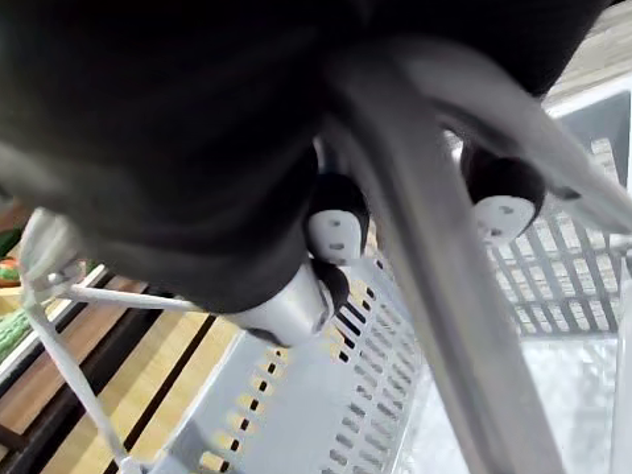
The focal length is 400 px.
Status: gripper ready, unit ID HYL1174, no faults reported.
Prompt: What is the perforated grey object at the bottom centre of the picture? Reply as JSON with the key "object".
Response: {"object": "plastic basket"}

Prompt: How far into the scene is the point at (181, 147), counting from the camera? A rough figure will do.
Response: 6 cm.

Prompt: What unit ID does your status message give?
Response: HYL1174

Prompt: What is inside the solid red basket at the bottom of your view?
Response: The basket is grey, not red.

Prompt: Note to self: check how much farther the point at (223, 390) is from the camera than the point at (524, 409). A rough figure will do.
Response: 20 cm.

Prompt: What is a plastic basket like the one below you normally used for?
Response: It is normally used for holding and carrying items.

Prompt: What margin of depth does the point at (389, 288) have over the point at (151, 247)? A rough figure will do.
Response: 33 cm.

